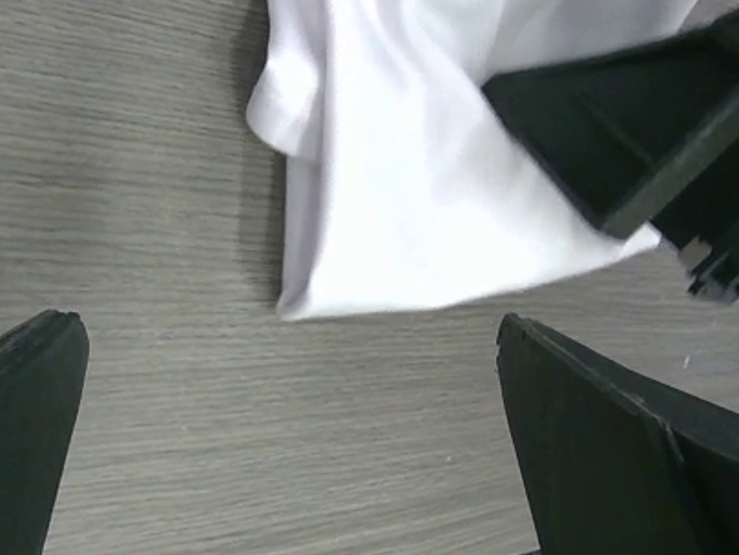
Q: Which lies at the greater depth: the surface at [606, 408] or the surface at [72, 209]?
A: My answer is the surface at [72, 209].
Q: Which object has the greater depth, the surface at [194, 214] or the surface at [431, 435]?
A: the surface at [431, 435]
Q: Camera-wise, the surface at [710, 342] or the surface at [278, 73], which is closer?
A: That would be the surface at [278, 73].
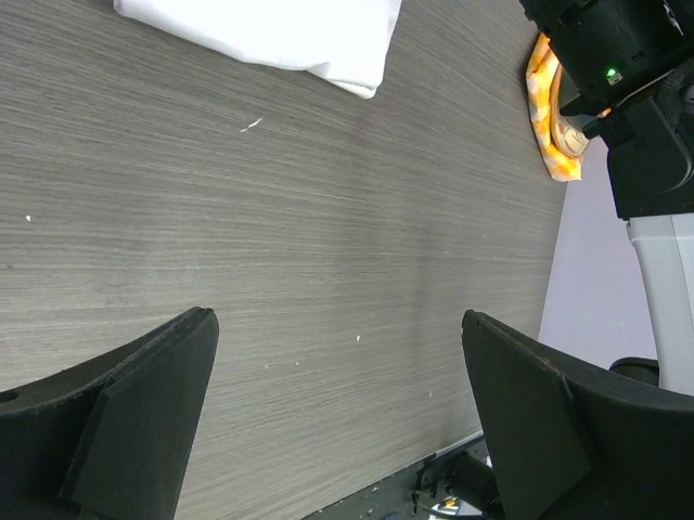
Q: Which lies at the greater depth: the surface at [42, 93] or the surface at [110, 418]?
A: My answer is the surface at [42, 93].
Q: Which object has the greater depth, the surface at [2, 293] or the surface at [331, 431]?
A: the surface at [331, 431]
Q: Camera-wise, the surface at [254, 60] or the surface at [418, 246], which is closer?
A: That would be the surface at [254, 60].
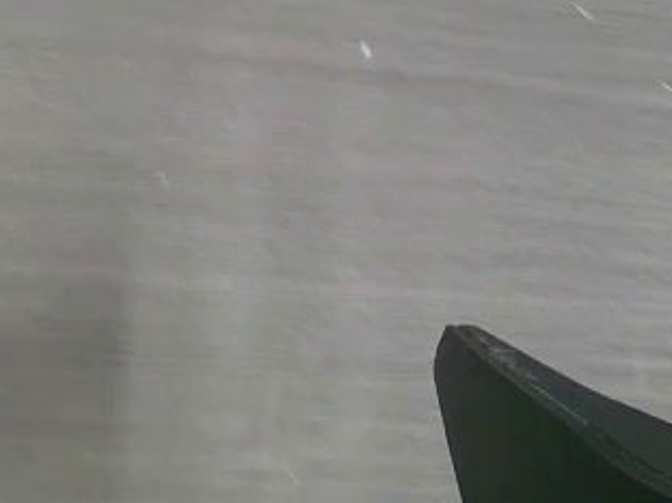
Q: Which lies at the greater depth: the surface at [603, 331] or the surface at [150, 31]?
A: My answer is the surface at [603, 331].
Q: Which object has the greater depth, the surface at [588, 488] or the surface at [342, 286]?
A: the surface at [342, 286]
